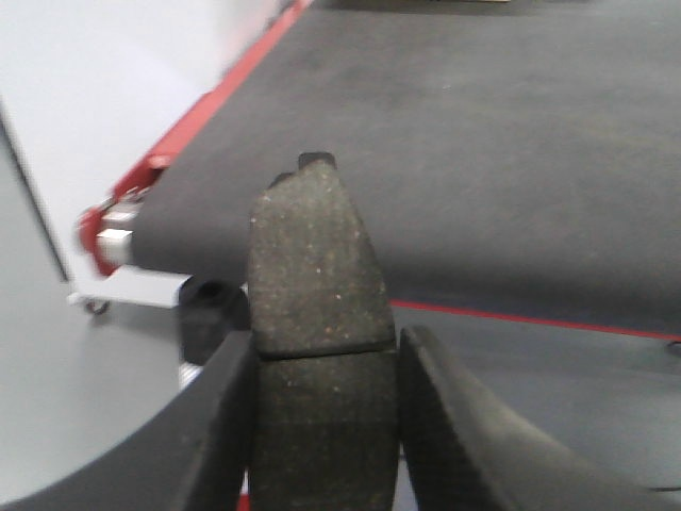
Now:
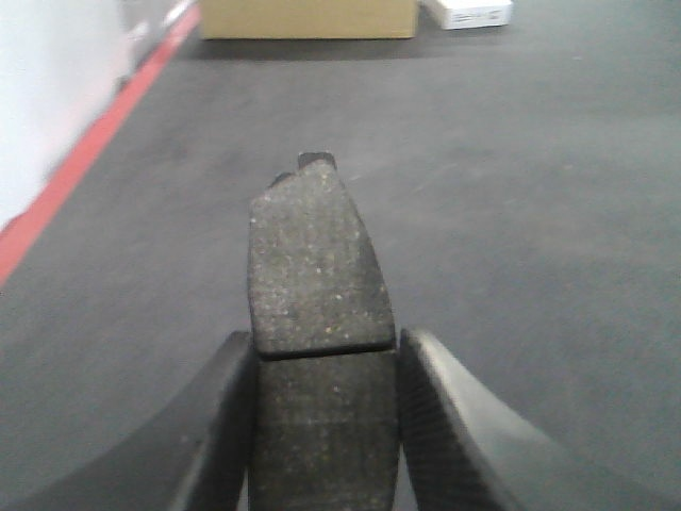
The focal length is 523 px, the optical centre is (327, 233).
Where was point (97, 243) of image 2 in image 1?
[262, 110]
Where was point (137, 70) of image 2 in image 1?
[283, 13]
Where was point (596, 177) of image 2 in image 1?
[639, 98]
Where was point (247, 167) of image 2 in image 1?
[365, 77]
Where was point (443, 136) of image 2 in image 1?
[521, 67]
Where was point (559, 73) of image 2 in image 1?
[632, 32]
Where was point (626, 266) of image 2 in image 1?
[642, 148]
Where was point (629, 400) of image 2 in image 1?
[616, 210]
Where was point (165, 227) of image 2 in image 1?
[306, 105]
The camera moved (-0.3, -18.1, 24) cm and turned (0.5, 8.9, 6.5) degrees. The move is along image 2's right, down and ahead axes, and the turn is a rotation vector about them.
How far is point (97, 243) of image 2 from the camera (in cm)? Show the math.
Match in image 1: (262, 110)
Lens distortion: small
Corrected for the turn = (262, 110) rotated by (-0.5, -8.9, -6.5) degrees = (164, 124)
Disparity in y = 124 - 243 = -119 px
Pixels from centre = 124 - 233 = -109 px
Depth = (focal length * move down - pixels from centre * move ahead) / disparity = (523 * (-18.1) - (-109) * 24) / (-119) = (-9466.3 - (-2616)) / (-119) = -6850.3 / (-119) = 57.6 cm
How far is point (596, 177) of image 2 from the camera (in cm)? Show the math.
Match in image 1: (639, 98)
Lens distortion: small
Corrected for the turn = (639, 98) rotated by (-0.5, -8.9, -6.5) degrees = (522, 85)
Disparity in y = 85 - 177 = -92 px
Pixels from centre = 85 - 233 = -148 px
Depth = (focal length * move down - pixels from centre * move ahead) / disparity = (523 * (-18.1) - (-148) * 24) / (-92) = (-9466.3 - (-3552)) / (-92) = -5914.3 / (-92) = 64.3 cm
